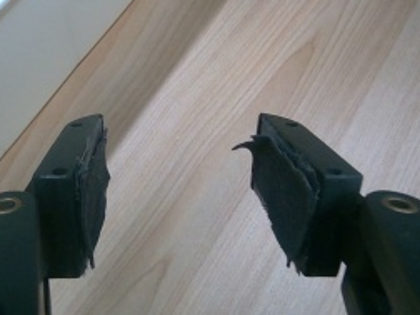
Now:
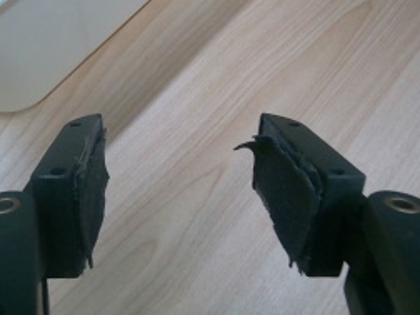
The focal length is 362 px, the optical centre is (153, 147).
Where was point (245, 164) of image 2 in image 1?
[192, 252]
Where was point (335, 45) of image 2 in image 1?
[279, 98]
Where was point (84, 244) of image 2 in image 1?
on the gripper
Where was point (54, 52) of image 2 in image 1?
out of view
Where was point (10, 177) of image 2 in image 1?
out of view
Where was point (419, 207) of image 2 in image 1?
on the gripper
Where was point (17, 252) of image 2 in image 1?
on the gripper
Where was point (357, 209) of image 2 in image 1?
on the gripper
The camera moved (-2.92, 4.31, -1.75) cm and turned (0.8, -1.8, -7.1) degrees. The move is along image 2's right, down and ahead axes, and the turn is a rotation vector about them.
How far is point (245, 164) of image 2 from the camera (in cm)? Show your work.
Same point in image 1: (192, 252)
Lens distortion: small
Without the rotation = (192, 252) rotated by (-0.8, 1.8, 7.1) degrees = (190, 263)
Parallax in y = 263 - 164 = 99 px
Pixels from centre = 263 - 147 = 116 px
Depth = (focal length · move down - pixels from centre · move ahead) / parallax = (362 · 4.31 - 116 · (-1.75)) / 99 = (1560.22 - (-203)) / 99 = 1763.22 / 99 = 17.8 cm
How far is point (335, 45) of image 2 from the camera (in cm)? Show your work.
Same point in image 1: (279, 98)
Lens distortion: small
Without the rotation = (279, 98) rotated by (-0.8, 1.8, 7.1) degrees = (297, 119)
Parallax in y = 119 - 45 = 74 px
Pixels from centre = 119 - 147 = -28 px
Depth = (focal length · move down - pixels from centre · move ahead) / parallax = (362 · 4.31 - (-28) · (-1.75)) / 74 = (1560.22 - 49) / 74 = 1511.22 / 74 = 20.4 cm
